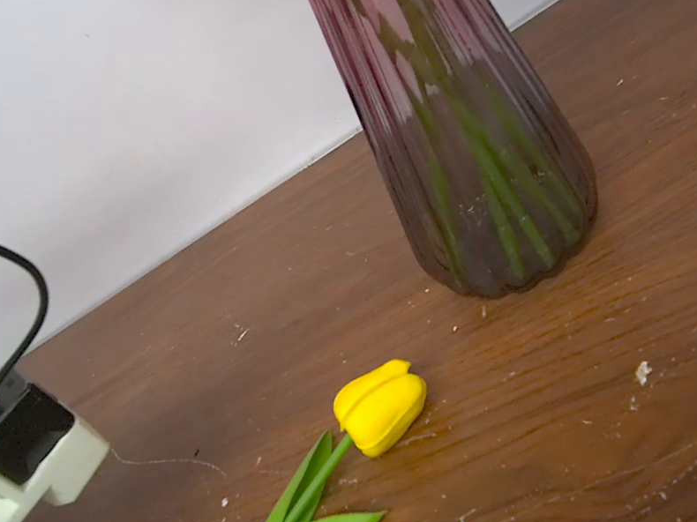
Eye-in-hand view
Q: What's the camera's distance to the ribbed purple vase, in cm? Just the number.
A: 27.2
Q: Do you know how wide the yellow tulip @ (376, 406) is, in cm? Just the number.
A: 4.3
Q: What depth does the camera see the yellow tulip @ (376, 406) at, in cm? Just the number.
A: 28.8
